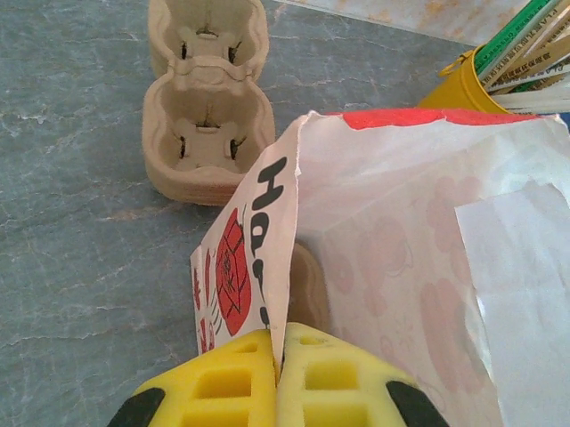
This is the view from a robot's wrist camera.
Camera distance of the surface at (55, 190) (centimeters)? 31.5 centimeters.
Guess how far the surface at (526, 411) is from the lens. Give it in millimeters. 141 millimeters.
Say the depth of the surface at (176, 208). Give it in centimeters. 34.3 centimeters.
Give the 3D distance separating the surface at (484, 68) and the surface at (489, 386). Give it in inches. 14.3 inches.
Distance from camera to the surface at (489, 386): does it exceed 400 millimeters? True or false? False.
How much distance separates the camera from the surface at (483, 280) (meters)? 0.158 meters.
